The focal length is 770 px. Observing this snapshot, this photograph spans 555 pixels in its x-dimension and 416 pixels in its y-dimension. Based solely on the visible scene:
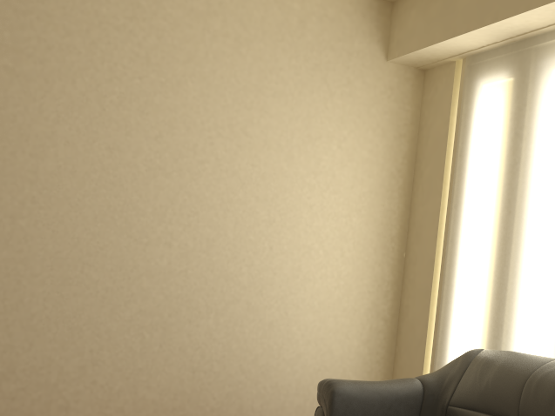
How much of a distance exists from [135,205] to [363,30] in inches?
75.8

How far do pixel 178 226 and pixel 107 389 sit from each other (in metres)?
1.06

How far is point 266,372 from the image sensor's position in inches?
193

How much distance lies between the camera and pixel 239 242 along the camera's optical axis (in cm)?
483

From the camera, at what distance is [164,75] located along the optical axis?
4.65m

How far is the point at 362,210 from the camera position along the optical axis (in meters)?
5.17

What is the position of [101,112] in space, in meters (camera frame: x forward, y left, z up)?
(4.50, 1.03, 0.56)

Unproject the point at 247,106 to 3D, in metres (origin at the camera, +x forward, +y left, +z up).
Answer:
(4.86, 0.19, 0.64)

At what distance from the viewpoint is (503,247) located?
4.37 m

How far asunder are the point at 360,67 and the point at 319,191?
0.87 metres

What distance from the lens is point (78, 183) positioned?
4.45 m

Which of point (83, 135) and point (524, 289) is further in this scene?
point (83, 135)

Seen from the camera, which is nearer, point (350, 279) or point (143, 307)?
point (143, 307)

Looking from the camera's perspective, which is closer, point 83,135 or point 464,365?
point 464,365

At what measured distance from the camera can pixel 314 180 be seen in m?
5.03

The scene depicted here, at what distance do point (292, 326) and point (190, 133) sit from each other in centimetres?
140

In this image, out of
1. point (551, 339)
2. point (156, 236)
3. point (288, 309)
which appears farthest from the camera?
point (288, 309)

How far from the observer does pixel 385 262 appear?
524cm

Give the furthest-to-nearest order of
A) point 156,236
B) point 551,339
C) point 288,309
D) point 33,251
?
point 288,309, point 156,236, point 33,251, point 551,339

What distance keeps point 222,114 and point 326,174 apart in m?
0.80

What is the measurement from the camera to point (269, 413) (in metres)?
4.90

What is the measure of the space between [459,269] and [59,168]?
96.1 inches

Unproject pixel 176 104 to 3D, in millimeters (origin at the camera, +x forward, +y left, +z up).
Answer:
(4680, 615, 632)
